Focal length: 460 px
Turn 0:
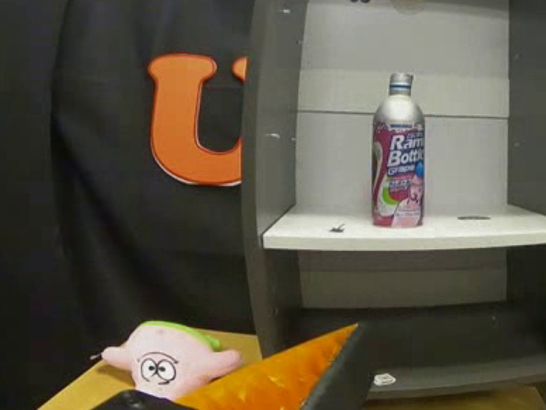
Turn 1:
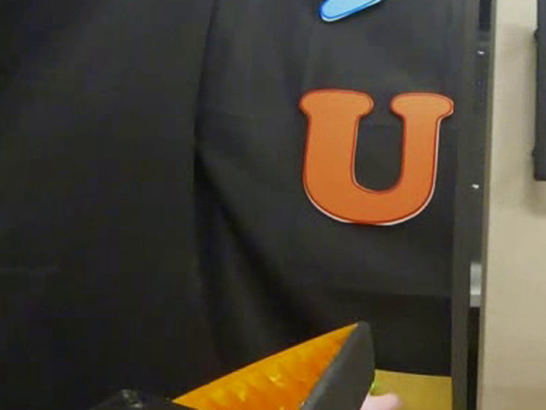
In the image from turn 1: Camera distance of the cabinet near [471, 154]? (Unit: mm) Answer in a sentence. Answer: The camera sees the cabinet near [471, 154] at a depth of 342 millimetres.
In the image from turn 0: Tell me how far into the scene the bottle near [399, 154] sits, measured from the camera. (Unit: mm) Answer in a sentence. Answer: From where the picture was taken, the bottle near [399, 154] is about 473 millimetres away.
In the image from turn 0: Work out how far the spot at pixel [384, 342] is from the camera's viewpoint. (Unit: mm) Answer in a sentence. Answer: From the lens, the spot at pixel [384, 342] is about 556 millimetres away.
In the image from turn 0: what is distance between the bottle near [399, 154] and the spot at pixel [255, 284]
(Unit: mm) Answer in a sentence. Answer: Measured in 3D, the distance from the bottle near [399, 154] to the spot at pixel [255, 284] is 220 millimetres.
